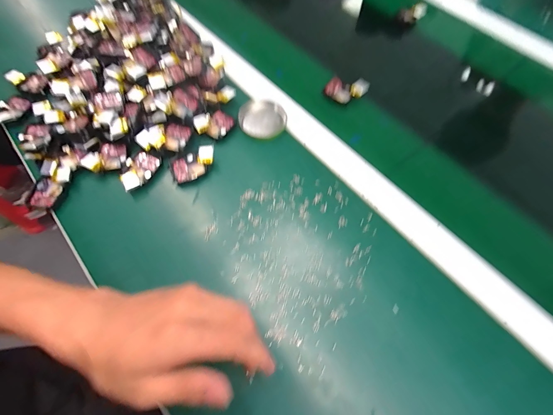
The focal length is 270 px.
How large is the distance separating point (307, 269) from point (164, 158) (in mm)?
223

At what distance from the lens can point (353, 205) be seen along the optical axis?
0.328 m

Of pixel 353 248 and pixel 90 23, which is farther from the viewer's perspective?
pixel 90 23

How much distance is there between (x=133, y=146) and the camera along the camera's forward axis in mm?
349

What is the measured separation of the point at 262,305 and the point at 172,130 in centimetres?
24.3

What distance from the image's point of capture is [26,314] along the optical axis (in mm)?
207

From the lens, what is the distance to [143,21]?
39.7 centimetres

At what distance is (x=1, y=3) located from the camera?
1.857ft

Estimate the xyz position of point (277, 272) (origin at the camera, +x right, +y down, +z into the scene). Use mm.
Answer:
(2, 70, 292)

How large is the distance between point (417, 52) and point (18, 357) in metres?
1.014

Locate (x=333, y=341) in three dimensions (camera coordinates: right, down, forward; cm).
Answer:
(5.6, 13.3, 26.6)

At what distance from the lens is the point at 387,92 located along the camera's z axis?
821 mm

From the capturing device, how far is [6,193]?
1.116 m

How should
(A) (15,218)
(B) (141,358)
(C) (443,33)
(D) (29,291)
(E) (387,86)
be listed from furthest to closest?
(A) (15,218), (E) (387,86), (C) (443,33), (D) (29,291), (B) (141,358)

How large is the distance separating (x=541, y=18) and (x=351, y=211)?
60.9cm

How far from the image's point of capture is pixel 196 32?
1.474 ft

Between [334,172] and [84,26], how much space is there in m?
0.468

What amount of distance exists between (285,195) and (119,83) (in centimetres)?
26.0

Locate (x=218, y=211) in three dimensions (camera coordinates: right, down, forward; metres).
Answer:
(-0.069, 0.005, 0.317)

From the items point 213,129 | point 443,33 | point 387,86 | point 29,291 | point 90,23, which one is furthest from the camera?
point 387,86

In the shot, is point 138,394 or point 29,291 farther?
point 29,291

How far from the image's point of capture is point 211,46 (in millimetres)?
432

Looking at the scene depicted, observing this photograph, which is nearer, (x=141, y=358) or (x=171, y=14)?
(x=141, y=358)
